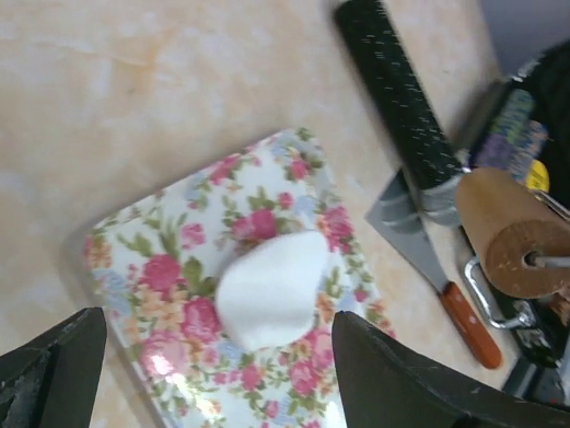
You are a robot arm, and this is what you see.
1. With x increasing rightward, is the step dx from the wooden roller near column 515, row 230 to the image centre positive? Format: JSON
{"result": "no"}
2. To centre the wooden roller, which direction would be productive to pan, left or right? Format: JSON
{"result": "right"}
